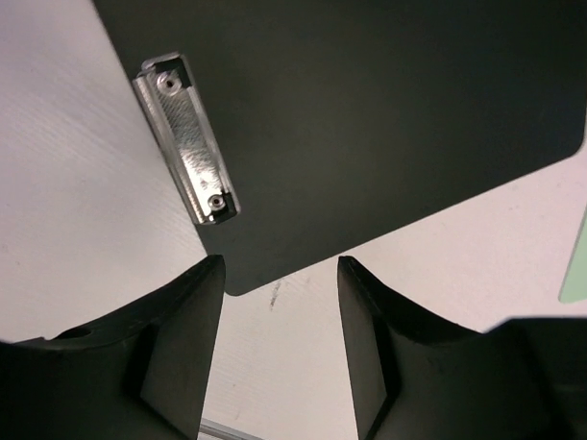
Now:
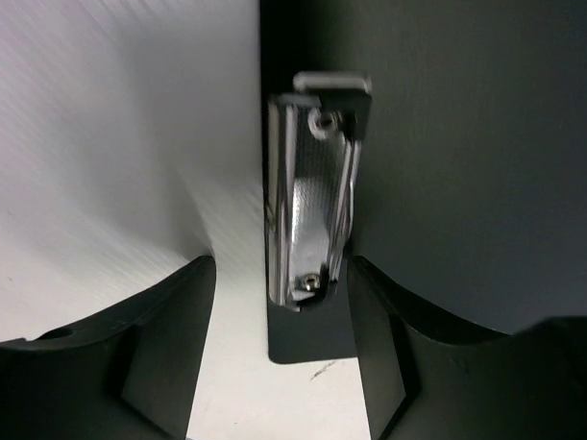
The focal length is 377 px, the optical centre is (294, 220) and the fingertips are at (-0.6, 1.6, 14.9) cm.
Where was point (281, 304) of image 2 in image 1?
[200, 222]
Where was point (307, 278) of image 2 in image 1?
[213, 199]
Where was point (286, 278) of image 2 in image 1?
[198, 203]
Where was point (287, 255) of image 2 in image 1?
[191, 185]
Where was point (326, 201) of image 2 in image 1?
[197, 138]
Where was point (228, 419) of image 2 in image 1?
[226, 379]
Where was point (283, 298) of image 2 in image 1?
[201, 218]
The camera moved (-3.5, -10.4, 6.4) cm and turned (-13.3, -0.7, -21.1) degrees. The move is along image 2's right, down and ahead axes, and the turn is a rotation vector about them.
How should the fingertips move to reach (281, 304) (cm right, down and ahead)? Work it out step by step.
Match in image 1: (200, 222)
Lens distortion: small
With the camera's turn undone = (200, 222) rotated by (13.3, 0.7, 21.1) degrees = (224, 100)
Disparity in y = 100 - 304 = -204 px
Pixels from centre = 100 - 220 = -120 px
Depth = (focal length * move down - pixels from centre * move ahead) / disparity = (377 * (-10.4) - (-120) * 6.4) / (-204) = (-3920.8 - (-768)) / (-204) = -3152.8 / (-204) = 15.5 cm
Right of the camera = (x - centre x) * depth / focal length = (281 - 294) * 15.5 / 377 = -0.5 cm
Down from the camera = (y - centre y) * depth / focal length = (304 - 220) * 15.5 / 377 = 3.5 cm
From the fingertips = (right, down, depth) - fingertips = (-0.5, 3.5, 15.5) - (-0.6, 1.6, 14.9) = (0.1, 1.9, 0.6) cm
Between the fingers? maybe
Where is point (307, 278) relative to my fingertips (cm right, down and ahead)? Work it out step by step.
Match in image 1: (213, 199)
Lens distortion: small
With the camera's turn undone = (213, 199) rotated by (13.3, 0.7, 21.1) degrees = (244, 82)
Disparity in y = 82 - 278 = -196 px
Pixels from centre = 82 - 220 = -138 px
Depth = (focal length * move down - pixels from centre * move ahead) / disparity = (377 * (-10.4) - (-138) * 6.4) / (-196) = (-3920.8 - (-883.2)) / (-196) = -3037.6 / (-196) = 15.5 cm
Right of the camera = (x - centre x) * depth / focal length = (307 - 294) * 15.5 / 377 = 0.5 cm
Down from the camera = (y - centre y) * depth / focal length = (278 - 220) * 15.5 / 377 = 2.4 cm
From the fingertips = (right, down, depth) - fingertips = (0.5, 2.4, 15.5) - (-0.6, 1.6, 14.9) = (1.1, 0.8, 0.6) cm
Between the fingers? yes
